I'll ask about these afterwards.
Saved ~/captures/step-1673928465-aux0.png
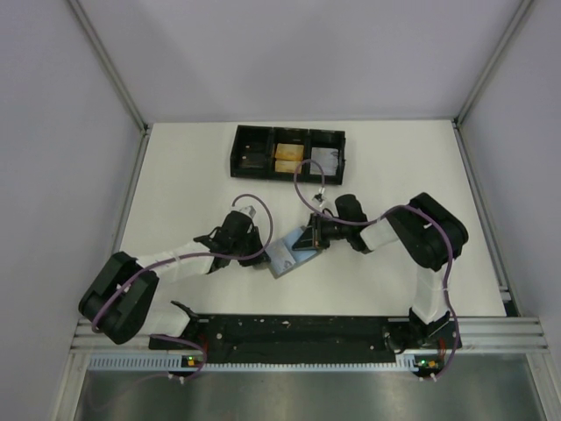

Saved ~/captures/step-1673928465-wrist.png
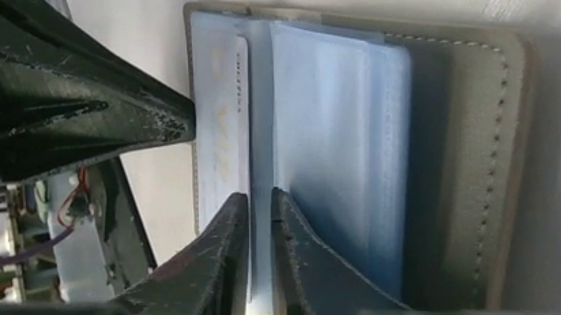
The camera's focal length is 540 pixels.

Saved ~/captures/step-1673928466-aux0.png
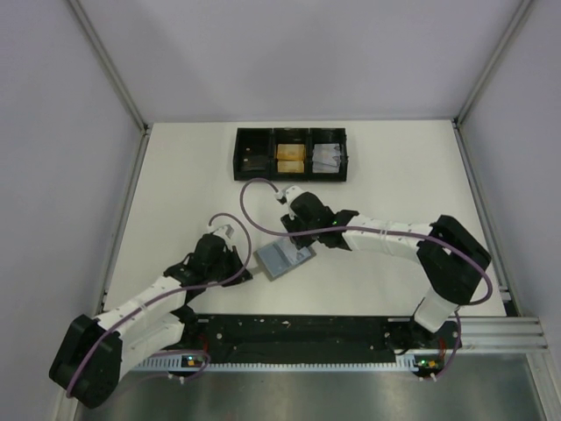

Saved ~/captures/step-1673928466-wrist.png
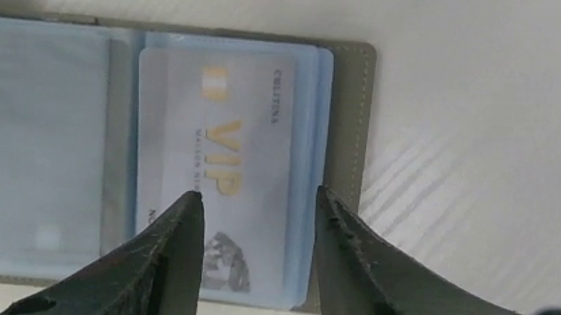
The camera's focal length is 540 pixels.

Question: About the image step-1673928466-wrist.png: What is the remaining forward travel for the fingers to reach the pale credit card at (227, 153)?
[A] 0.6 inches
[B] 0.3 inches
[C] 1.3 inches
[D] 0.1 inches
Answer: [C]

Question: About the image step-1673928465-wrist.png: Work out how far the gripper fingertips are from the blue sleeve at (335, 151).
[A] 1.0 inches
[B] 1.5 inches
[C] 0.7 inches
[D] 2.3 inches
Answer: [B]

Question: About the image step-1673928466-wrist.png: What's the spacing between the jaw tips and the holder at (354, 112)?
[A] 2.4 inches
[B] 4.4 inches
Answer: [A]

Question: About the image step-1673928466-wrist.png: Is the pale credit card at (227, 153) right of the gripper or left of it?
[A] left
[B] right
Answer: [A]

